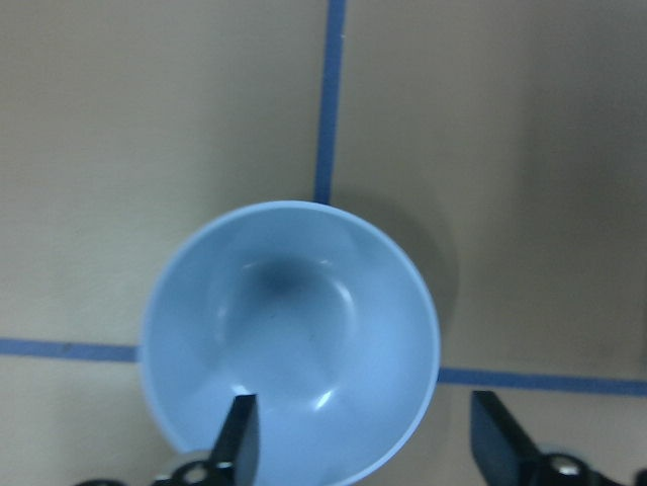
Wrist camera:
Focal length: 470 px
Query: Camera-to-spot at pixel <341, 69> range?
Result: About 26.0 cm
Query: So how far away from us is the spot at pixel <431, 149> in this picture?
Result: About 26.5 cm
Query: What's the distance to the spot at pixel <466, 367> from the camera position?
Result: About 27.5 cm
